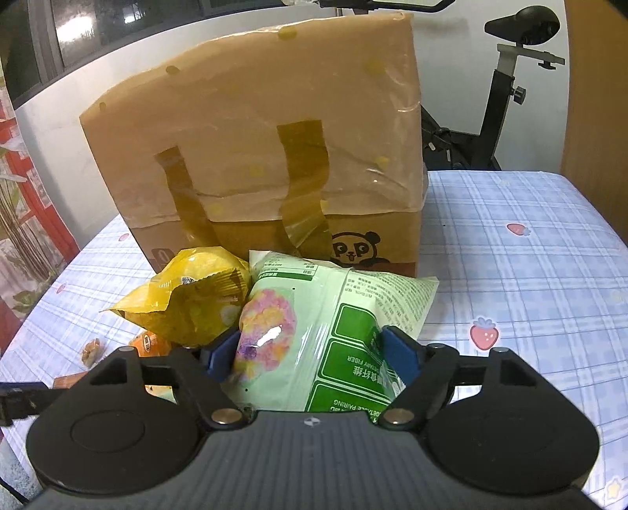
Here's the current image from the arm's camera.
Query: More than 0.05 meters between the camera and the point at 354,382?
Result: Yep.
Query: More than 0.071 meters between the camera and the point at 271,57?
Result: Yep.
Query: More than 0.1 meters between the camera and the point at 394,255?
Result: Yep.
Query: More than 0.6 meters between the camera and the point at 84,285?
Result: Nope.
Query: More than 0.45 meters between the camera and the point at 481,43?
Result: Yep.
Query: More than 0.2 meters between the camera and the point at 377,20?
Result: Nope.
